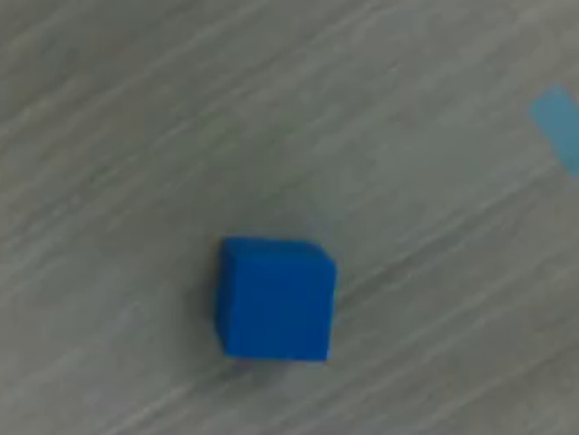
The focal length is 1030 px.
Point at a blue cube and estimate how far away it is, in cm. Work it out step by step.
Position in the image: (275, 297)
Opposite edges: (271, 358), (280, 240)
Span in pixels = sqrt((280 - 271)^2 + (358 - 240)^2) = 118 px
Real span: about 3.1 cm
Depth = focal length * real span / span in pixels = 1030 * 3.1 / 118 = 27.1 cm
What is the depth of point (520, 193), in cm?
27.7
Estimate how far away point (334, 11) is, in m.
0.267
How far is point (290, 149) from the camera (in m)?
0.271
